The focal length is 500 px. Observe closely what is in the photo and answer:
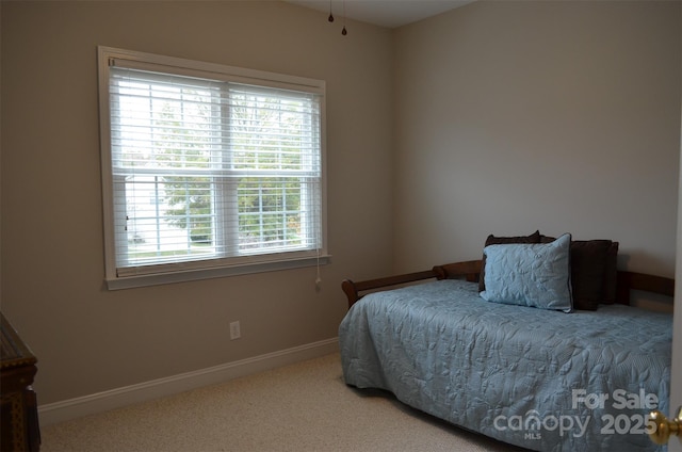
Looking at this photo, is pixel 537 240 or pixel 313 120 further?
pixel 313 120

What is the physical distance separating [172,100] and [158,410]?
1804 millimetres

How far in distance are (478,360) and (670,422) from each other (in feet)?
5.30

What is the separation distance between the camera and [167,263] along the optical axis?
3037 millimetres

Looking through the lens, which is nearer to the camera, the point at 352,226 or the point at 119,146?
the point at 119,146

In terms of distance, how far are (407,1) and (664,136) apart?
72.7 inches

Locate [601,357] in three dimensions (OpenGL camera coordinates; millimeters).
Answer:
(1051, -531, -2035)

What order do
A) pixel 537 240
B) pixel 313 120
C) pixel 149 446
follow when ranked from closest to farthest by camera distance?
pixel 149 446 < pixel 537 240 < pixel 313 120

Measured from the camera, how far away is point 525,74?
3225mm

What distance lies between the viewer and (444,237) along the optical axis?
3.80 meters

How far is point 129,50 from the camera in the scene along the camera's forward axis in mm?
2842

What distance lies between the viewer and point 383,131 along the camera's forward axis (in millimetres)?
4086

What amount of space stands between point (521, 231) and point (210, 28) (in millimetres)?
2369

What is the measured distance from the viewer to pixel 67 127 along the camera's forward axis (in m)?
2.69

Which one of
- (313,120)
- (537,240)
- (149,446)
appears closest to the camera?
(149,446)

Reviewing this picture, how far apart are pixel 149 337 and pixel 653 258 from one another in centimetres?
288

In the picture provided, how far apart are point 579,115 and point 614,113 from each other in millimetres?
198

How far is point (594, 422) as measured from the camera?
2014 mm

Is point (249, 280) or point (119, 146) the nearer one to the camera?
point (119, 146)

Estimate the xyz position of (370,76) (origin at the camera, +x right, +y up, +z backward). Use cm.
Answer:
(23, 118, -398)

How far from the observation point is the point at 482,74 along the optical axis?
3473 mm

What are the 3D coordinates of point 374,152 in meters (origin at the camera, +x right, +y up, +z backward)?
(0.27, 0.58, -4.04)

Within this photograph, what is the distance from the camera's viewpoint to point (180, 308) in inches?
123
